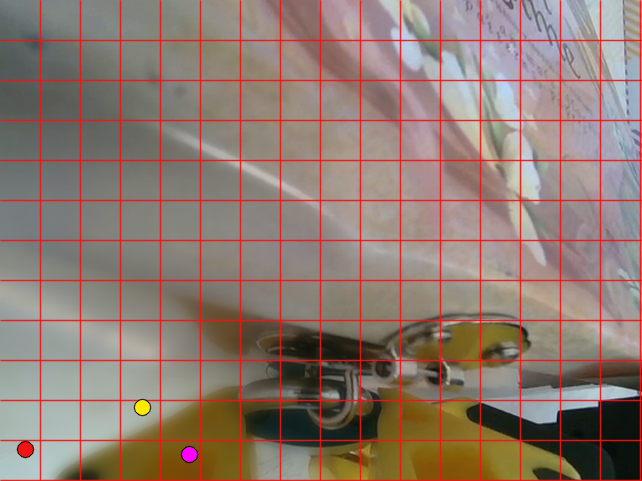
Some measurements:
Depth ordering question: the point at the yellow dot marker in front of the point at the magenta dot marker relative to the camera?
No
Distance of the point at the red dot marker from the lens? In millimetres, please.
~129 millimetres
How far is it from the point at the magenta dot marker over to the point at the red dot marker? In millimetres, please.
~91 millimetres
